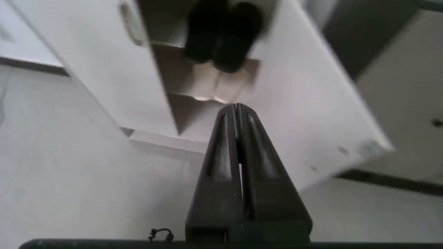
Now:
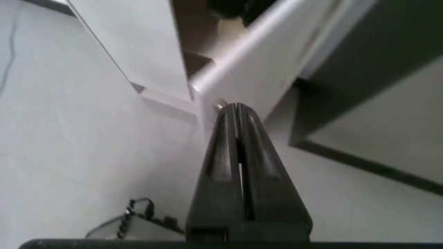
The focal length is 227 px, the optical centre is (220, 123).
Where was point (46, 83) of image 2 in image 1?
[37, 138]
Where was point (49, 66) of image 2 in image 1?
[40, 123]
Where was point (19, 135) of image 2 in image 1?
[9, 193]
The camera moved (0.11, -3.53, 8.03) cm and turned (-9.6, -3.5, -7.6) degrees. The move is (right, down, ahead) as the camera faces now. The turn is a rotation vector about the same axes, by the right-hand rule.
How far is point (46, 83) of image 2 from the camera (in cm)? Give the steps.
Same point in image 1: (37, 138)
Lens distortion: small
Corrected for the turn = (37, 138) rotated by (9.6, 3.5, 7.6) degrees = (59, 77)
Disparity in x = 59 − 46 = 13 px
Pixels from centre = 59 − 220 = -161 px
Depth = (focal length × move right − pixels from centre × move ahead) ÷ disparity = (227 × 0.11 − (-161) × 8.03) ÷ 13 = (24.97 − (-1292.83)) ÷ 13 = 1317.8 ÷ 13 = 101.4 cm
